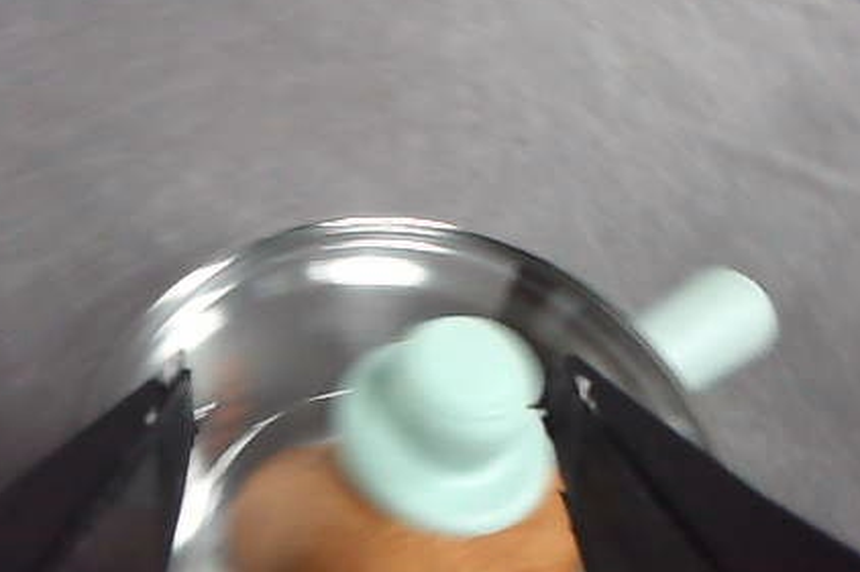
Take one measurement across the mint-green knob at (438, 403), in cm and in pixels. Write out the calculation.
True span ≈ 4.4 cm
Endpoints: (427, 322), (457, 533)
Span in pixels = √((457 − 427)² + (533 − 322)²) = 213 px
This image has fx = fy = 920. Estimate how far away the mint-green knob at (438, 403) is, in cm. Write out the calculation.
Depth = focal length × true span / span in pixels = 920 × 4.4 / 213 = 19.0 cm
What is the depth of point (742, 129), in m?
0.59
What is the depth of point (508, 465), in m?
0.20
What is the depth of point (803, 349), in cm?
46.9
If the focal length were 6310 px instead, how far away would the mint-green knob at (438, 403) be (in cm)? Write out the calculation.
Depth = focal length × true span / span in pixels = 6310 × 4.4 / 213 = 130.3 cm
